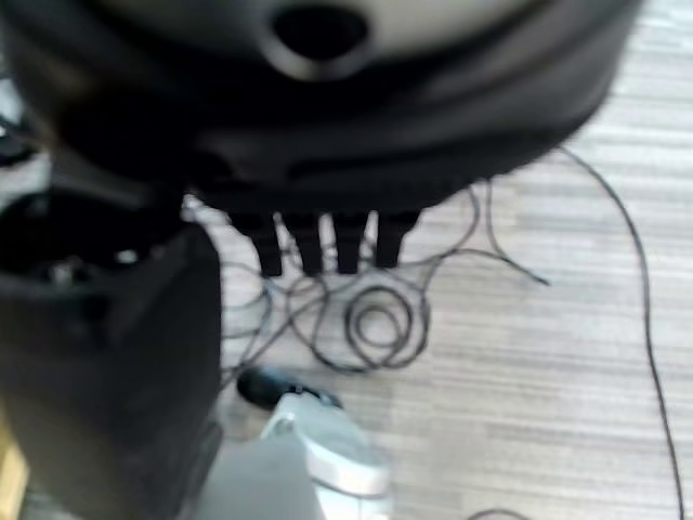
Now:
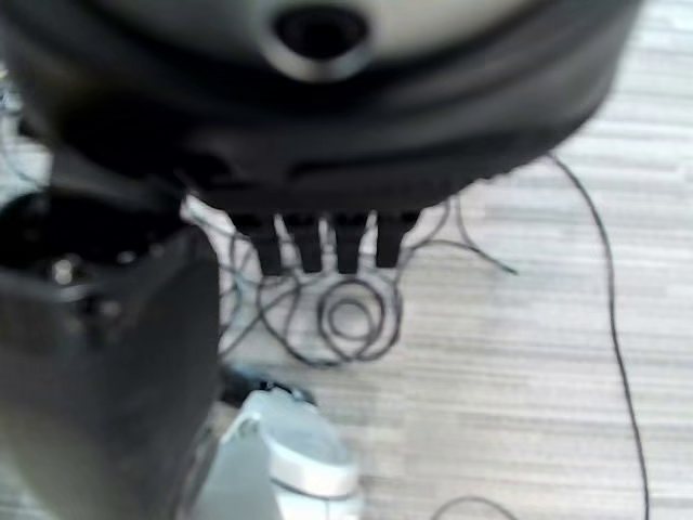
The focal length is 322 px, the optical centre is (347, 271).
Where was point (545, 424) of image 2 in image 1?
[576, 438]
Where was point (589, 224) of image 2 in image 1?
[624, 234]
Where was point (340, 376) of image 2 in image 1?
[366, 382]
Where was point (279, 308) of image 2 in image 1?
[308, 314]
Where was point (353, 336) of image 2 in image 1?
[380, 343]
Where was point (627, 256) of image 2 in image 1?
[663, 267]
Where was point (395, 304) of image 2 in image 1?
[423, 313]
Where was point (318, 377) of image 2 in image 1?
[345, 383]
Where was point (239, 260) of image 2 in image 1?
hidden
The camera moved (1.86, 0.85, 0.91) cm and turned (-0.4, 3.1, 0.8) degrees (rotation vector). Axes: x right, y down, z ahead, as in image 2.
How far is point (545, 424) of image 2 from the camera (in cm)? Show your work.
In image 1: (576, 438)
Lens distortion: small
With the camera's turn undone = (576, 438) rotated by (0.4, -3.1, -0.8) degrees = (552, 426)
Shift in x = 552 - 545 = 7 px, too small to triangulate
Depth ≈ 48.9 cm
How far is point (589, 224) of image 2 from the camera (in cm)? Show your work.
In image 1: (624, 234)
Lens distortion: small
With the camera's turn undone = (624, 234) rotated by (0.4, -3.1, -0.8) degrees = (595, 230)
Shift in x = 595 - 589 = 6 px, too small to triangulate
Depth ≈ 57.7 cm
